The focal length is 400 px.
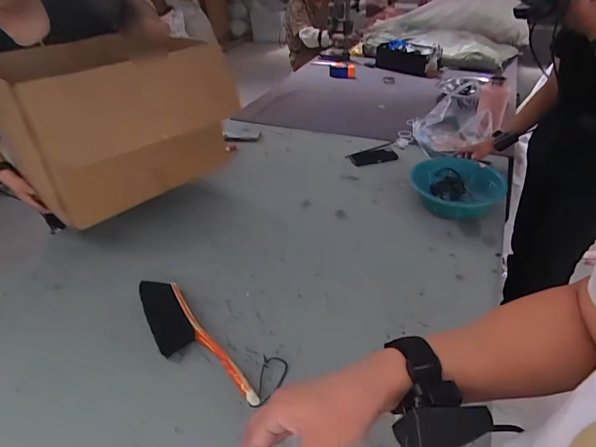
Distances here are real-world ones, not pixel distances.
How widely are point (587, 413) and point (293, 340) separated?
0.680m

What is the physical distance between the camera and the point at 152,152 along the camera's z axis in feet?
3.572

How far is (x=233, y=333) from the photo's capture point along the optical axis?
0.873 meters

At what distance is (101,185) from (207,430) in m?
0.756

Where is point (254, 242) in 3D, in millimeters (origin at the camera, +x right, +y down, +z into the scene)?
(-124, 54, 1138)

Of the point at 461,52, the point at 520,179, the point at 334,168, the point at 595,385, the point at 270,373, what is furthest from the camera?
the point at 461,52

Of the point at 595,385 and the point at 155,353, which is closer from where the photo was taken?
the point at 595,385

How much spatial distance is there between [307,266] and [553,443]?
0.818m

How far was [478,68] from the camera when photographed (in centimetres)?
250.4

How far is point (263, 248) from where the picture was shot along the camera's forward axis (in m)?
1.133

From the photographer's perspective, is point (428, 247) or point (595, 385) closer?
point (595, 385)

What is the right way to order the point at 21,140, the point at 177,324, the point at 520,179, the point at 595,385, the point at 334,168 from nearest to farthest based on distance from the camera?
the point at 595,385
the point at 177,324
the point at 21,140
the point at 334,168
the point at 520,179

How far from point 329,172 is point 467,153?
0.487 metres

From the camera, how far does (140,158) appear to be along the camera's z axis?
1.100 meters

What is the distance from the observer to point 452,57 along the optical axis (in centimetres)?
239.8

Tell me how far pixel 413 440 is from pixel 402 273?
2.466 feet

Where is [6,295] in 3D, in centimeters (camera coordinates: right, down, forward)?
(-75.8, 18.7, 102.8)

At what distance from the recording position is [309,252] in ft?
3.567

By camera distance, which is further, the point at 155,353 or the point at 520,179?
the point at 520,179

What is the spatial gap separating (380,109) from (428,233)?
1265mm

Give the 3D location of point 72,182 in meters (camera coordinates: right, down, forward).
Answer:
(-0.612, -0.112, 1.072)

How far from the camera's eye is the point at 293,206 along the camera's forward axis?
1294 millimetres

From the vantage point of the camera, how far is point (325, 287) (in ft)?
3.256
